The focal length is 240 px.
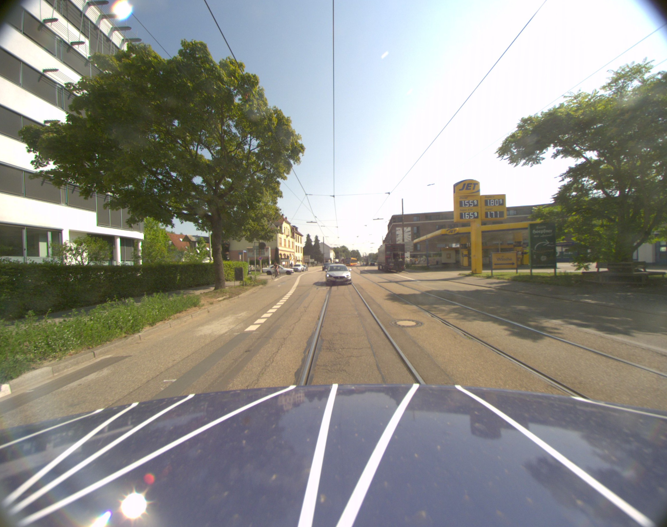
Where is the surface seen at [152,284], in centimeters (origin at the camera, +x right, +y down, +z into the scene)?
(-921, 109, 1225)

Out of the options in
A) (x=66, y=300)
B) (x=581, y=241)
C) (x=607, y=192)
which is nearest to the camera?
(x=66, y=300)

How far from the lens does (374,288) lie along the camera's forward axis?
1448 centimetres

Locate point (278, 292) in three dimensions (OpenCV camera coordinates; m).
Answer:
(-3.29, 1.72, 14.31)

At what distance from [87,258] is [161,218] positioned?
14966 millimetres

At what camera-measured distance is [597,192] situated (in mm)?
13495

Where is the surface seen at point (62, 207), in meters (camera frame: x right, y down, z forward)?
(-17.24, -3.53, 15.39)

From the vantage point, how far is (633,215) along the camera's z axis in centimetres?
1082

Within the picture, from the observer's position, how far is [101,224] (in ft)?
58.4

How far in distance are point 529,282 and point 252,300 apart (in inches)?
592

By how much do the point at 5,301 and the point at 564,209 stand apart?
976 inches

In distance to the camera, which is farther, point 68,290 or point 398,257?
point 398,257

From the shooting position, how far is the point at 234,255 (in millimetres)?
59144

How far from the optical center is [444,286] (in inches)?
574

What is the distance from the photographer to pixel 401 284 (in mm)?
16302

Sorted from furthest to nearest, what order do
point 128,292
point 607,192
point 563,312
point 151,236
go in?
point 151,236, point 607,192, point 128,292, point 563,312

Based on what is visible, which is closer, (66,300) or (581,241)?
(66,300)

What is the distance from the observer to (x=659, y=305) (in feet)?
23.8

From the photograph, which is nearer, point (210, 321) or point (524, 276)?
point (210, 321)

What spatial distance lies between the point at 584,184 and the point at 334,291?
15.0 m

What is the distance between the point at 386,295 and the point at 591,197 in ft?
42.9

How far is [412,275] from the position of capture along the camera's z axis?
81.5ft

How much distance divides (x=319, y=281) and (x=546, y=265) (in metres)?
14.9
